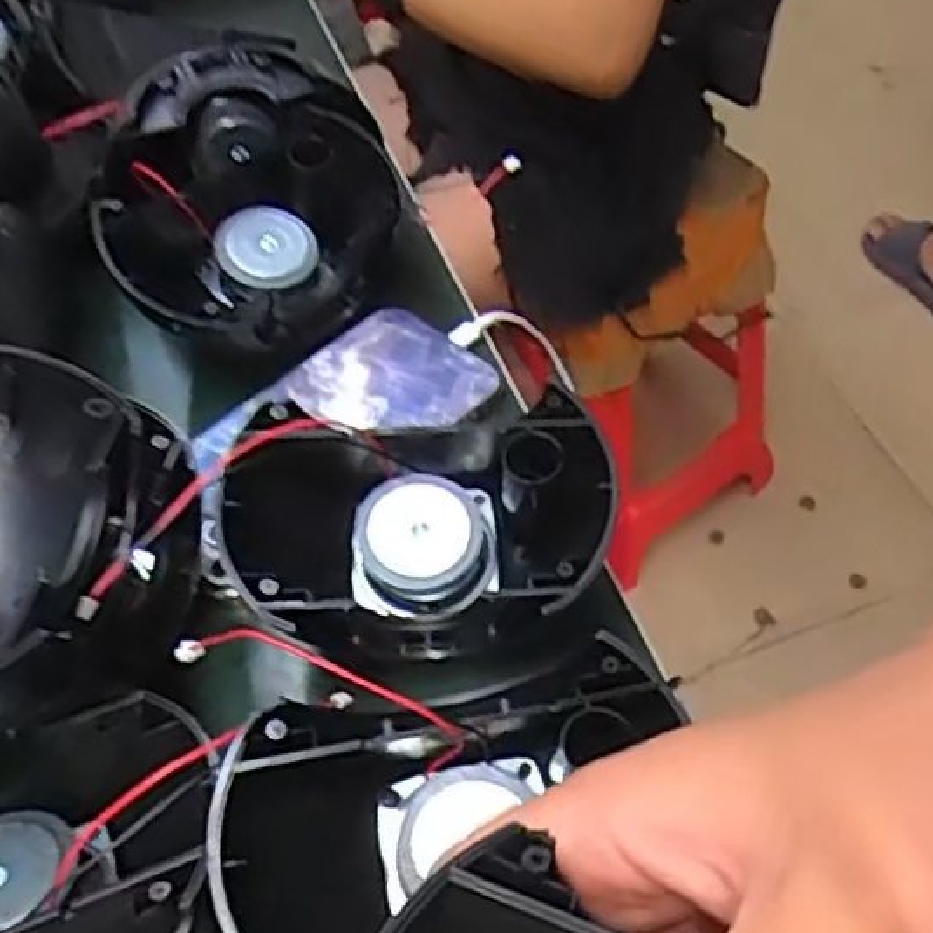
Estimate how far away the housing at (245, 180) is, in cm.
46.1
